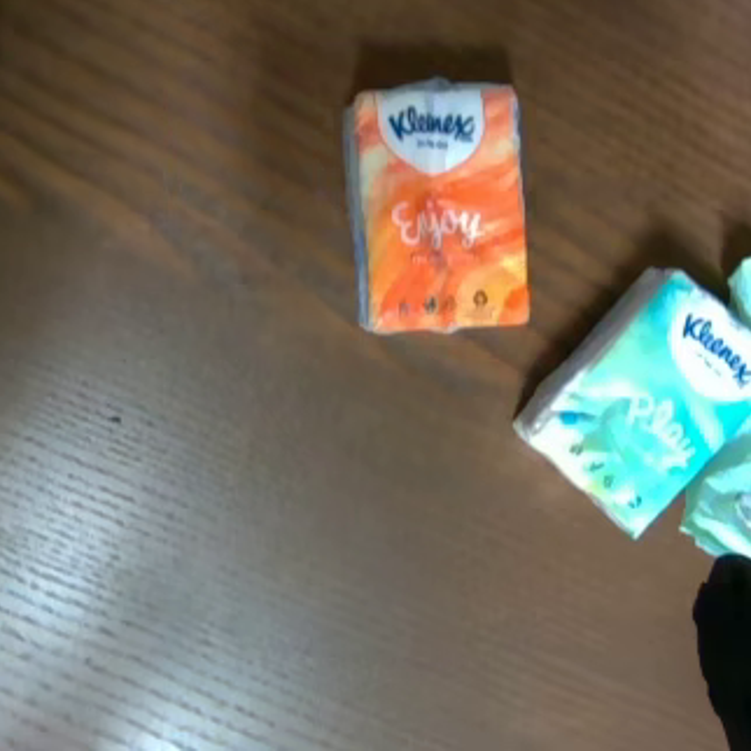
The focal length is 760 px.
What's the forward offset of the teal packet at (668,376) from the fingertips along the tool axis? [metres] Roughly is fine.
0.14 metres.
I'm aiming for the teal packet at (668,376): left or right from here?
Right.
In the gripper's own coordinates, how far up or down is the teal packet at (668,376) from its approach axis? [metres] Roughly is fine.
Down by 0.04 metres.
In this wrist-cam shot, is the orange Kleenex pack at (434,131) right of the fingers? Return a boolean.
True
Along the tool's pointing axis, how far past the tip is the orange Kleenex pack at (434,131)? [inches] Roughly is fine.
6 inches.
